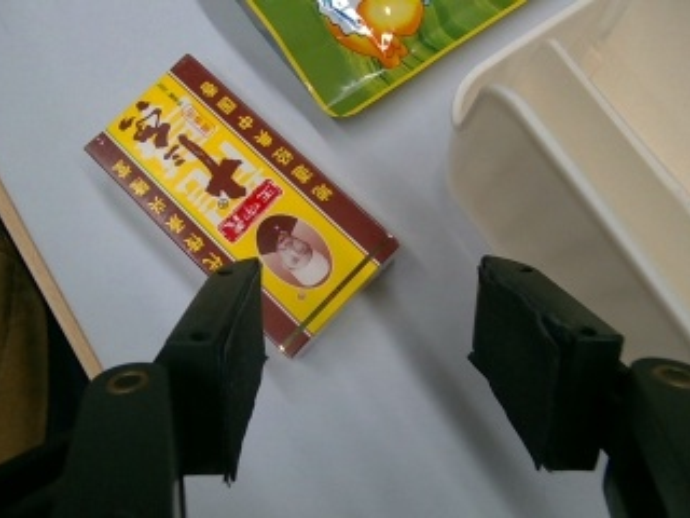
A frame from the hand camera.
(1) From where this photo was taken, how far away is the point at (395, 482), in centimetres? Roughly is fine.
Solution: About 18 centimetres.
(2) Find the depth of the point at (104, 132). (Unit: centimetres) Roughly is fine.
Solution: I'd say 19 centimetres.
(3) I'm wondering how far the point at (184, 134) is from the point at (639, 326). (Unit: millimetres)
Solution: 167 millimetres
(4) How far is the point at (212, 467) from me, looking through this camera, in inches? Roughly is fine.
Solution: It's 3 inches away.
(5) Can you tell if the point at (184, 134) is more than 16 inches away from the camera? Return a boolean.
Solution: False
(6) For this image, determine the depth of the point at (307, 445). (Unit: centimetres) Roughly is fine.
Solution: 18 centimetres, roughly.
